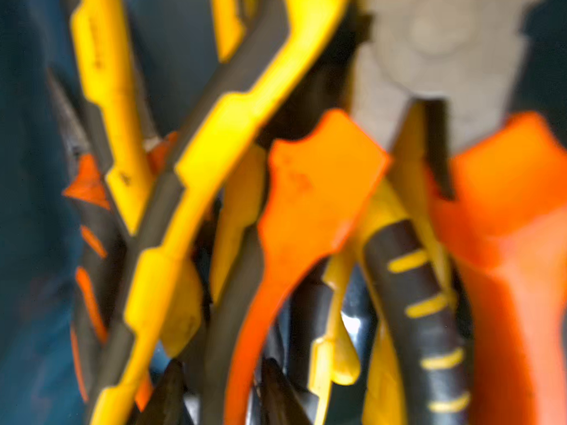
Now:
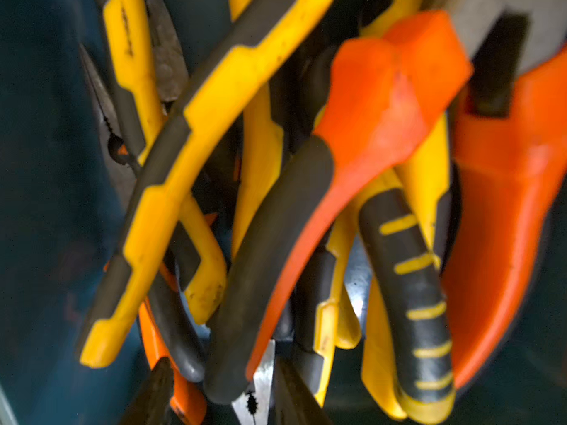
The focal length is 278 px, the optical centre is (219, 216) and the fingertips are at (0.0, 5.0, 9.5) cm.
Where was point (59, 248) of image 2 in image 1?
[21, 285]
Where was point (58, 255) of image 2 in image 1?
[21, 292]
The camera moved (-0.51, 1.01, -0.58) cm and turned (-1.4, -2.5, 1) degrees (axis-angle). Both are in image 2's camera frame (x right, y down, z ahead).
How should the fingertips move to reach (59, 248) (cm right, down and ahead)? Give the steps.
Same point in image 1: (21, 285)
Lens distortion: small
Without the rotation = (21, 285) rotated by (1.4, 2.5, -1) degrees = (41, 279)
Parallax in y = 279 - 248 = 31 px
Pixels from centre = 279 - 216 = 63 px
Depth = (focal length · move down - pixels from centre · move ahead) / parallax = (278 · 1.01 - 63 · (-0.58)) / 31 = (280.78 - (-36.54)) / 31 = 317.32 / 31 = 10.2 cm
Right of the camera = (x - centre x) · depth / focal length = (59 - 219) · 10.2 / 278 = -5.9 cm
Down from the camera = (y - centre y) · depth / focal length = (248 - 216) · 10.2 / 278 = 1.2 cm
From the fingertips = (right, down, depth) - fingertips = (-5.9, 1.2, 10.2) - (0.0, 5.0, 9.5) = (-5.9, -3.8, 0.7) cm
Between the fingers? no
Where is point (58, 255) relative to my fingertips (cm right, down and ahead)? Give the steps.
Same point in image 1: (21, 292)
Lens distortion: small
Without the rotation = (21, 292) rotated by (1.4, 2.5, -1) degrees = (41, 286)
Parallax in y = 286 - 255 = 31 px
Pixels from centre = 286 - 216 = 70 px
Depth = (focal length · move down - pixels from centre · move ahead) / parallax = (278 · 1.01 - 70 · (-0.58)) / 31 = (280.78 - (-40.6)) / 31 = 321.38 / 31 = 10.4 cm
Right of the camera = (x - centre x) · depth / focal length = (58 - 219) · 10.4 / 278 = -6.0 cm
Down from the camera = (y - centre y) · depth / focal length = (255 - 216) · 10.4 / 278 = 1.5 cm
From the fingertips = (right, down, depth) - fingertips = (-6.0, 1.5, 10.4) - (0.0, 5.0, 9.5) = (-6.0, -3.5, 0.9) cm
Between the fingers? no
